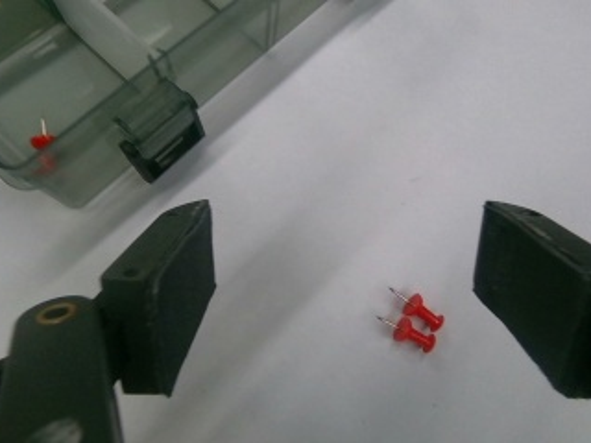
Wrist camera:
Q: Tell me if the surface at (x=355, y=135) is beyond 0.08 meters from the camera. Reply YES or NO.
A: YES
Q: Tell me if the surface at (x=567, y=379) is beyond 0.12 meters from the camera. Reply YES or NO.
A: NO
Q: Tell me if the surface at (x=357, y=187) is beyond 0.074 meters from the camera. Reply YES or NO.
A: YES
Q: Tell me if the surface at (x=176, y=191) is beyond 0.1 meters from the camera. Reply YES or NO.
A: YES
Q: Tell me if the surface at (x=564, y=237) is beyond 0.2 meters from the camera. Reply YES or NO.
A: NO
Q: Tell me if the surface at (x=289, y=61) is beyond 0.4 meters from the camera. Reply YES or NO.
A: NO
